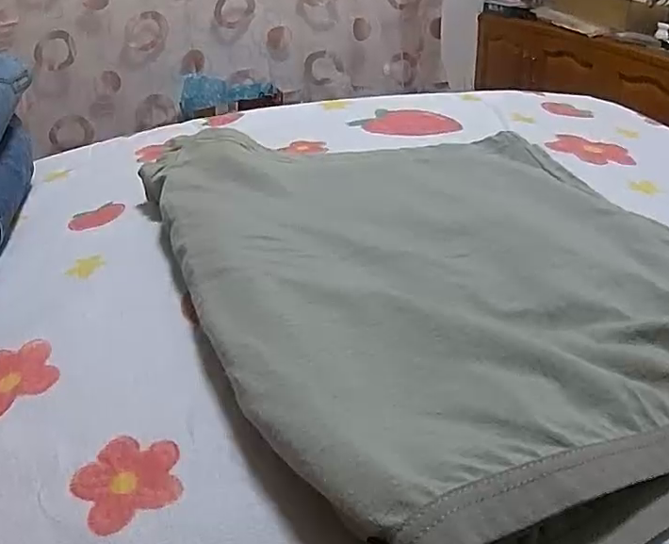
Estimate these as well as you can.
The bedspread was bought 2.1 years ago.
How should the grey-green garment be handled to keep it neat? Grip it gently by its edges and smooth out the wrinkles as you lay it flat.
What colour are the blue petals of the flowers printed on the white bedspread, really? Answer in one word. Red
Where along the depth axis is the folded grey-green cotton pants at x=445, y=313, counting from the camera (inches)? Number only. 7.0
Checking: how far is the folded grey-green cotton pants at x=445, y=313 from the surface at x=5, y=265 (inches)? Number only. 9.3
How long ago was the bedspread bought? The bedspread was bought 2.1 years ago.
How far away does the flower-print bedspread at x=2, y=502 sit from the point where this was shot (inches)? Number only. 5.7
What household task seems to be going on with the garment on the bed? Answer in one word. Folding
